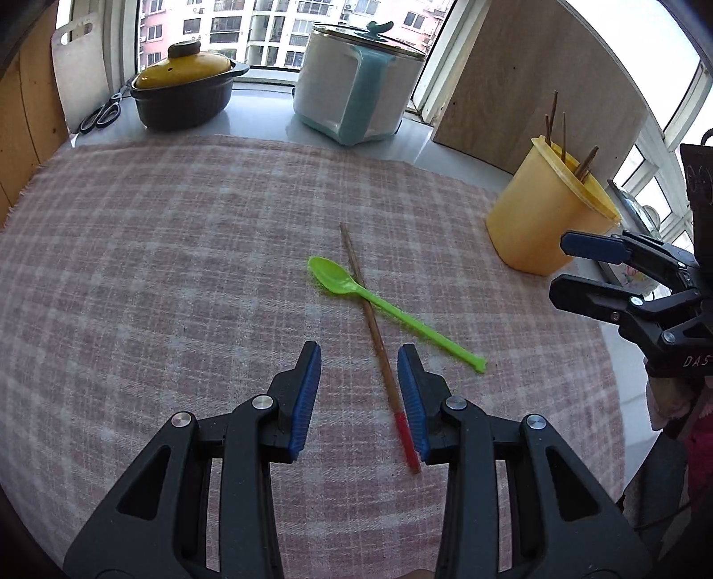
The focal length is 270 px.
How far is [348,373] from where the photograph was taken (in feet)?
0.61

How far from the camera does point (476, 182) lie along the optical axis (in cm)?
40.2

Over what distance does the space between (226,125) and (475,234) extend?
365 millimetres

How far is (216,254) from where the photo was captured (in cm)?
20.2

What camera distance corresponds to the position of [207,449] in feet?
0.20

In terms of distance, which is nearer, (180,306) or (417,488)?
(417,488)

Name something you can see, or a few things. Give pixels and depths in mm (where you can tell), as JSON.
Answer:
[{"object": "green plastic spoon", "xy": [357, 289], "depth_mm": 216}, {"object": "yellow cup", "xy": [548, 214], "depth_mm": 227}, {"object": "yellow lid", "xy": [182, 70]}, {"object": "brown chopstick", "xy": [372, 330], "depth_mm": 206}, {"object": "panel", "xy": [535, 80], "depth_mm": 321}, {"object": "pink checked cloth", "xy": [179, 267], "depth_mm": 186}]

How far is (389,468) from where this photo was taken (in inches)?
6.06

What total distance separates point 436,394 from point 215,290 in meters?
0.17

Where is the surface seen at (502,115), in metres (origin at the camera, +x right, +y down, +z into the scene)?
(0.270, -0.307, 0.389)

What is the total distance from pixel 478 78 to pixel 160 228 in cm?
50.5

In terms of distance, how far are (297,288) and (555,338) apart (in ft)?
0.98

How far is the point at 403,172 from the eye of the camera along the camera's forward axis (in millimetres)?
337

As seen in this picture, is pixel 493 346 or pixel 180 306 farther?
pixel 493 346

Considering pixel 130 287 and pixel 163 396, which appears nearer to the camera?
pixel 163 396

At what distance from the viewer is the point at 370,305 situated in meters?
0.22

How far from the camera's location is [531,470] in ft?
0.15

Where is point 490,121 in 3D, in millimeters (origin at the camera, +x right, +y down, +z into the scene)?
(246, -294, 401)
